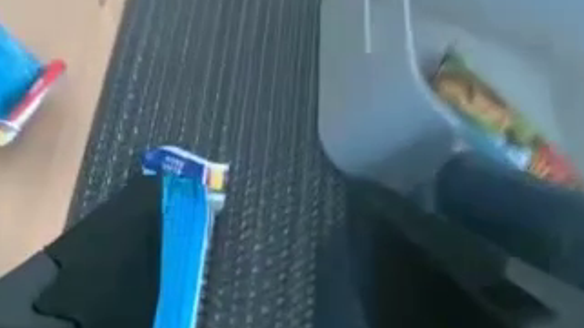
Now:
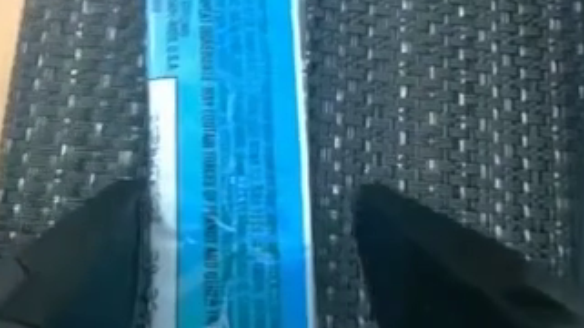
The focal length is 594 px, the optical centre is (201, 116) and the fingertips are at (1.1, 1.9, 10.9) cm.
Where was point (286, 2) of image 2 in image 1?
[199, 250]
